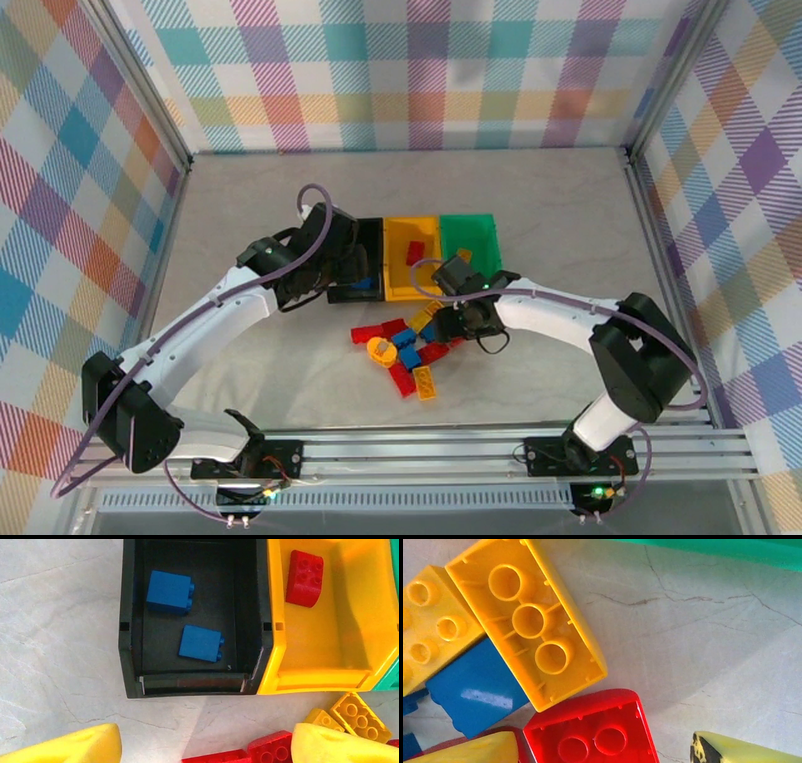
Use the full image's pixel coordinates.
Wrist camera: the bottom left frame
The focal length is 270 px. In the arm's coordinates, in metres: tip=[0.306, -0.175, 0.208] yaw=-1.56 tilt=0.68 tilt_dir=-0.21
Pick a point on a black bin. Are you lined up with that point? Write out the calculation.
Black bin: at (128, 607)
Going straight down, the gripper lands at: (171, 709)
Gap right in the image ≈ -0.039 m
Gap up in the image ≈ 0.079 m
Image right, in the arm's axes = (cos(yaw), sin(yaw)) = (cos(-1.56), sin(-1.56)) = (0.011, -1.000)
Image up, in the arm's axes = (-sin(yaw), cos(yaw)) = (1.000, 0.011)
Move = gap right × image right + gap up × image up = -0.039 × (0.011, -1.000) + 0.079 × (1.000, 0.011) = (0.079, 0.040) m
Goal = tip + move = (0.306, -0.175) + (0.079, 0.040) = (0.385, -0.135) m
Distance to move = √(0.079² + 0.040²) = 0.089 m
Lined up (within 0.02 m)? 0.089 ≥ 0.02, so no
